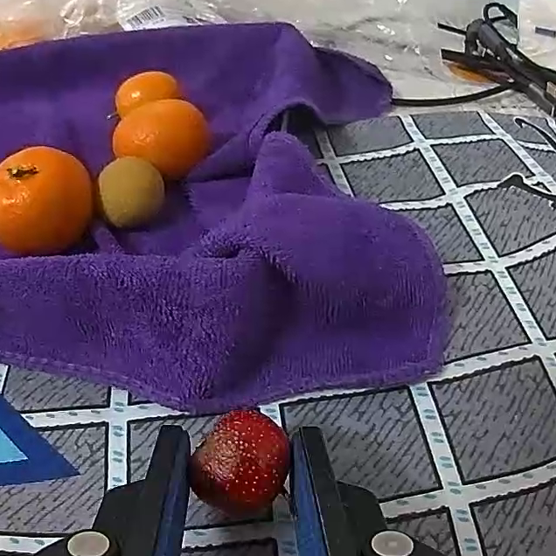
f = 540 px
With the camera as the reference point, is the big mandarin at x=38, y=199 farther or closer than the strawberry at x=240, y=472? farther
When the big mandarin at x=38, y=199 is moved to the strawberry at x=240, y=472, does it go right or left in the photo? right
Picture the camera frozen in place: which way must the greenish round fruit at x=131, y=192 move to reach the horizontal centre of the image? right
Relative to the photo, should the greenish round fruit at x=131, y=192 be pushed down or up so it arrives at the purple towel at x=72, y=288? down
